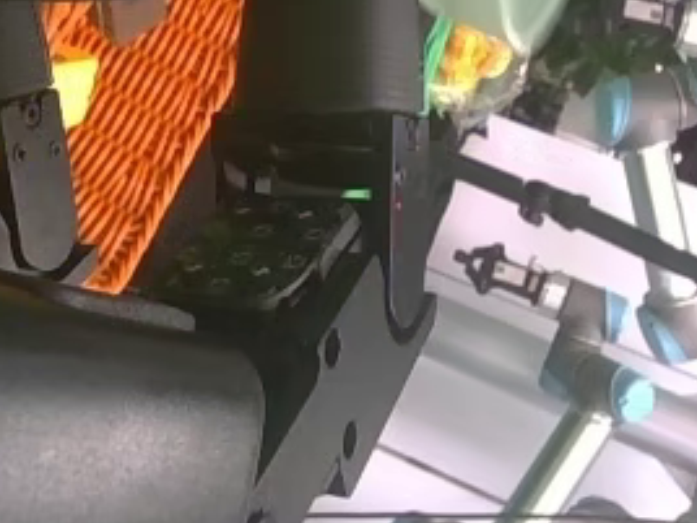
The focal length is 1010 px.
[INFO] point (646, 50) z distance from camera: 51.9 in
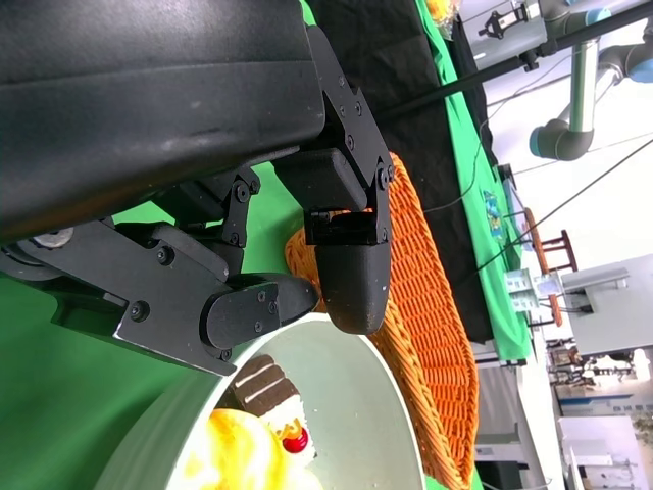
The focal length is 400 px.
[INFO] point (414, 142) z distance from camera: 34.2 in
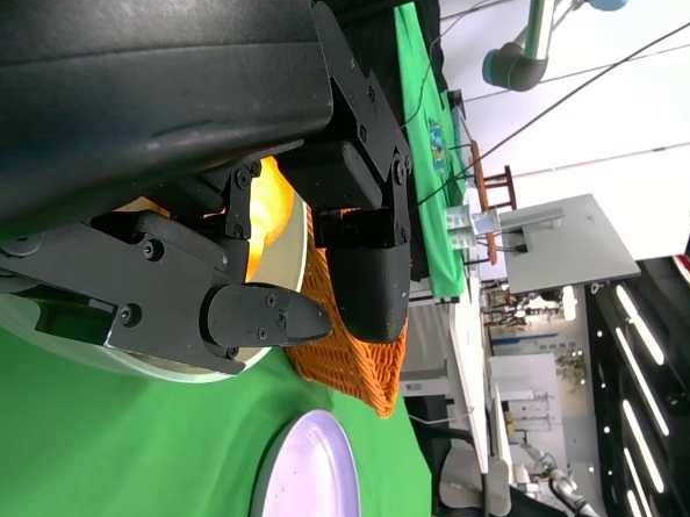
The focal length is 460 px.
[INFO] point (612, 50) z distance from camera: 67.5 in
